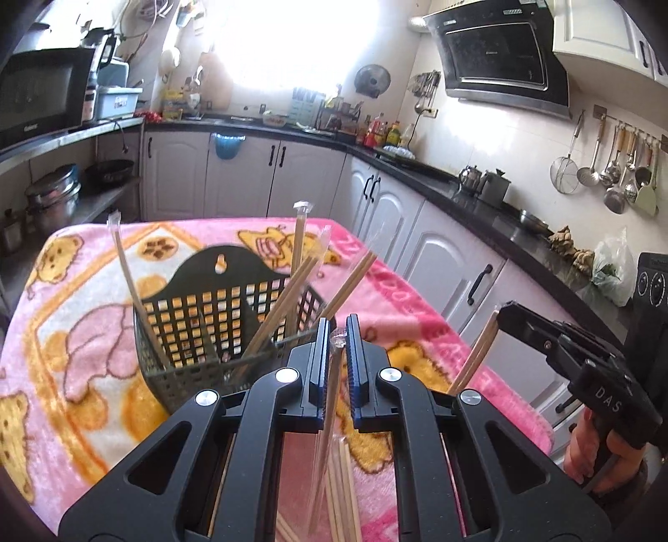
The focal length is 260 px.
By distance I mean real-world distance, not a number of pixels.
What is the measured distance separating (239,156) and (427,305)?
4.237 ft

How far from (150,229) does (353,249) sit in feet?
1.609

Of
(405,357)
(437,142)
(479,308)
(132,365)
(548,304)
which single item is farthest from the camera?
(437,142)

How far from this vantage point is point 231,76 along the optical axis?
4.605ft

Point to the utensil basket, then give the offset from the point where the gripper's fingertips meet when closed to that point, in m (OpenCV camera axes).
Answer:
(201,329), offset (-0.122, 0.024, 0.080)

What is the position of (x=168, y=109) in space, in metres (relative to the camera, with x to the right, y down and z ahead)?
(-1.157, -1.102, 1.282)

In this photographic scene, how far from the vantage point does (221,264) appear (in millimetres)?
221

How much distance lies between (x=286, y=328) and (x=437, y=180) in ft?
3.496

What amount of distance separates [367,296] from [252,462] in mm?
446

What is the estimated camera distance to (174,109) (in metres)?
1.279

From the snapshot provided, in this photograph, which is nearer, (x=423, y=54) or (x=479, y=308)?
(x=479, y=308)

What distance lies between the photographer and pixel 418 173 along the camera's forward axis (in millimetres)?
1070

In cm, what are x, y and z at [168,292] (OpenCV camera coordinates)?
(-14.4, 2.4, 19.1)

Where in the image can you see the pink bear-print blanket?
[84, 300]

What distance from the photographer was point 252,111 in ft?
5.302

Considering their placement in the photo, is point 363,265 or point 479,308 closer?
point 363,265

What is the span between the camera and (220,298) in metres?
0.231

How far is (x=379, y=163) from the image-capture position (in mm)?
1069

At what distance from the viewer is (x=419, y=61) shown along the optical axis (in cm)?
156.9
